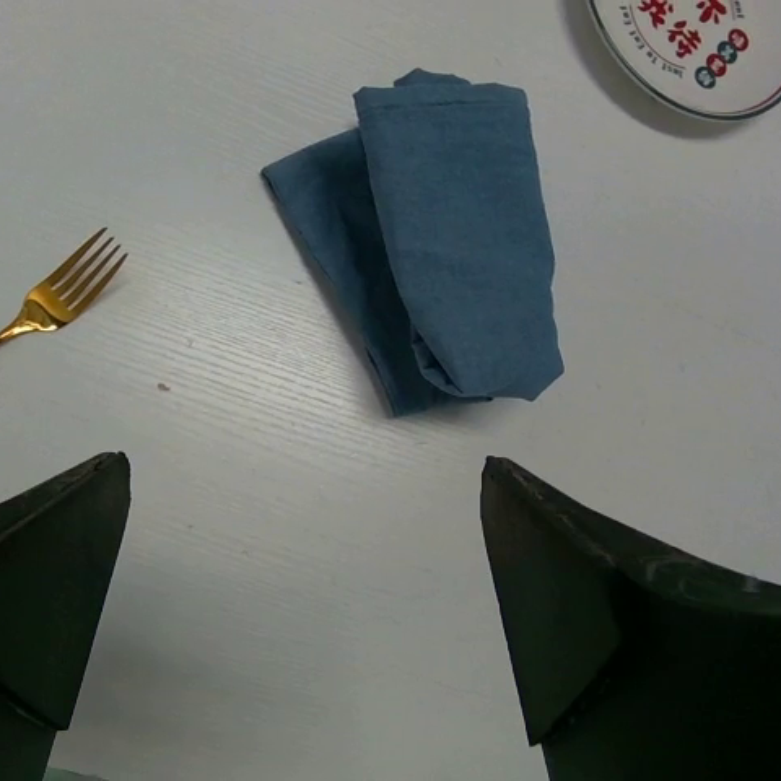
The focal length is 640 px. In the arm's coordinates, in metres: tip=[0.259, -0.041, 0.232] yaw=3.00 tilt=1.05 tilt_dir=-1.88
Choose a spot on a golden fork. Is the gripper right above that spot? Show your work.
Golden fork: at (64, 296)
Spot straight below the gripper: (209, 480)
Offset right in the picture ≈ -0.082 m
Offset up in the picture ≈ 0.099 m
Picture right, in the arm's axes = (cos(yaw), sin(yaw)) = (cos(3.00), sin(3.00)) = (-0.990, 0.141)
Picture up, in the arm's axes = (-sin(yaw), cos(yaw)) = (-0.141, -0.990)
Move = offset right × picture right + offset up × picture up = -0.082 × (-0.990, 0.141) + 0.099 × (-0.141, -0.990) = (0.067, -0.110) m
Goal = tip + move = (0.259, -0.041) + (0.067, -0.110) = (0.326, -0.151) m
Distance to move = √(0.067² + (-0.110)²) = 0.129 m
Lined up (within 0.02 m)? 0.129 ≥ 0.02, so no
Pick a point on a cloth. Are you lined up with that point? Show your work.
Cloth: at (414, 207)
Spot straight below the gripper: (209, 480)
Offset right in the picture ≈ 0.092 m
Offset up in the picture ≈ 0.138 m
Picture right, in the arm's axes = (cos(yaw), sin(yaw)) = (cos(3.00), sin(3.00)) = (-0.990, 0.141)
Picture up, in the arm's axes = (-sin(yaw), cos(yaw)) = (-0.141, -0.990)
Move = offset right × picture right + offset up × picture up = 0.092 × (-0.990, 0.141) + 0.138 × (-0.141, -0.990) = (-0.111, -0.124) m
Goal = tip + move = (0.259, -0.041) + (-0.111, -0.124) = (0.148, -0.165) m
Distance to move = √((-0.111)² + (-0.124)²) = 0.166 m
Lined up (within 0.02 m)? 0.166 ≥ 0.02, so no
